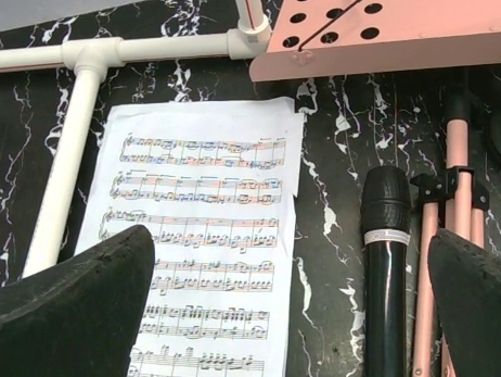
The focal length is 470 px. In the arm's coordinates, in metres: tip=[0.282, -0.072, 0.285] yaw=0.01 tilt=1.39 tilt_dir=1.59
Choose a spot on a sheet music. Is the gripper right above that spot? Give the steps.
Sheet music: pixel (195, 180)
Where the gripper would land: (316, 361)
Error right in the picture: about -0.117 m
Error up in the picture: about 0.172 m
Picture right, in the arm's axes = (cos(yaw), sin(yaw)) = (cos(0.01), sin(0.01)) = (1.000, 0.010)
Picture up, in the arm's axes = (-sin(yaw), cos(yaw)) = (-0.010, 1.000)
Move = error right * picture right + error up * picture up = -0.117 * (1.000, 0.010) + 0.172 * (-0.010, 1.000) = (-0.119, 0.171) m
New position = tip + move = (0.282, -0.072) + (-0.119, 0.171) = (0.163, 0.099) m
Distance to move = sqrt((-0.119)^2 + 0.171^2) = 0.208 m
Lined up (within 0.02 m)? 0.208 >= 0.02, so no
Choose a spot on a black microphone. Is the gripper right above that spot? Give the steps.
Black microphone: pixel (387, 193)
Where the gripper would land: (316, 361)
Error right in the picture: about 0.065 m
Error up in the picture: about 0.129 m
Picture right, in the arm's axes = (cos(yaw), sin(yaw)) = (cos(0.01), sin(0.01)) = (1.000, 0.010)
Picture up, in the arm's axes = (-sin(yaw), cos(yaw)) = (-0.010, 1.000)
Move = error right * picture right + error up * picture up = 0.065 * (1.000, 0.010) + 0.129 * (-0.010, 1.000) = (0.064, 0.130) m
New position = tip + move = (0.282, -0.072) + (0.064, 0.130) = (0.346, 0.058) m
Distance to move = sqrt(0.064^2 + 0.130^2) = 0.145 m
Lined up (within 0.02 m)? 0.145 >= 0.02, so no
